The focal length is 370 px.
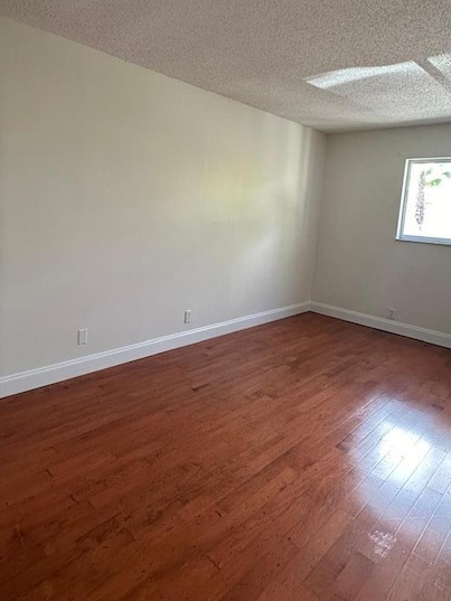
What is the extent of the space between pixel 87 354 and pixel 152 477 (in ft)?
4.20

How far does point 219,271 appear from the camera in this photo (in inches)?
159

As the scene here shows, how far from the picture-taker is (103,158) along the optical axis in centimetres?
264

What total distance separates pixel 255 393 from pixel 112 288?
1.42 m

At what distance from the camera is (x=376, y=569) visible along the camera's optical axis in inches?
70.3

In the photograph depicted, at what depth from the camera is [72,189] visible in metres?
2.52

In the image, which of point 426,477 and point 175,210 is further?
point 175,210

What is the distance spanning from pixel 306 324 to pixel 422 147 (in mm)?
2514

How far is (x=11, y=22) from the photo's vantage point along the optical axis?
1947 millimetres

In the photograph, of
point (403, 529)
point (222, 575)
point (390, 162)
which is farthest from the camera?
point (390, 162)

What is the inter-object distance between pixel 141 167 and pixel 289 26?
1492 mm

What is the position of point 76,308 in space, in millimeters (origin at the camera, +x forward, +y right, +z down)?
(2793, -1182, 45)

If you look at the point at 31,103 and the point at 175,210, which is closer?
the point at 31,103

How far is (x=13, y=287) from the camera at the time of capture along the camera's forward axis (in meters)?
2.38

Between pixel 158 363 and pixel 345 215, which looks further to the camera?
pixel 345 215

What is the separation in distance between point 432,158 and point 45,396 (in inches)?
185

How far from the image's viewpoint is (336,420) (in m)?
2.83

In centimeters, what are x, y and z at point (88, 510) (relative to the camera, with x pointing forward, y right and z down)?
(178, -64, 94)

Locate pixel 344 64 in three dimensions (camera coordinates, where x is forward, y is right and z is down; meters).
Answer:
(2.65, 0.87, -1.78)

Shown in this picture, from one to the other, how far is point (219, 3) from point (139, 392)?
2.59 metres

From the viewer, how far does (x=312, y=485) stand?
2188 mm

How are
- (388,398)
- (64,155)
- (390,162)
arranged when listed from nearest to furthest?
(64,155)
(388,398)
(390,162)

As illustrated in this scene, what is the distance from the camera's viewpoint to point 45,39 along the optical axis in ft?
6.92
